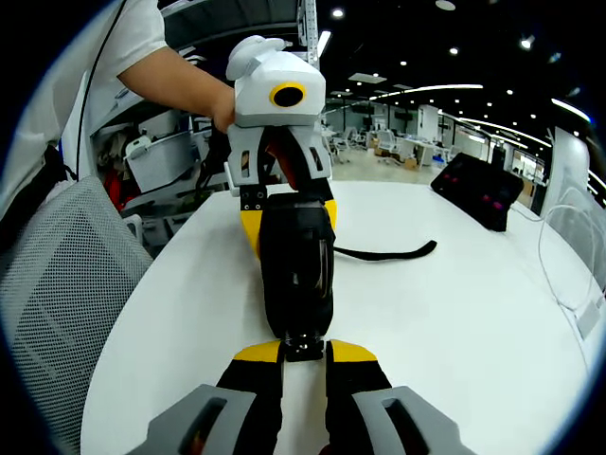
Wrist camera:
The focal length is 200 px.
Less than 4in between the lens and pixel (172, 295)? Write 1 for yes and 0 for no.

0

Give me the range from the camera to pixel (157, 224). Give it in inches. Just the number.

46.0

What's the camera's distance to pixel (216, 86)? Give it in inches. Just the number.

6.7

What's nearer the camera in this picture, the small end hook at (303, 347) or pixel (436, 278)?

small end hook at (303, 347)

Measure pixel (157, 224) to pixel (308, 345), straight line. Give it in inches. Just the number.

59.8

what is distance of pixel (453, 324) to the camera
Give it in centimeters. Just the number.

12.9

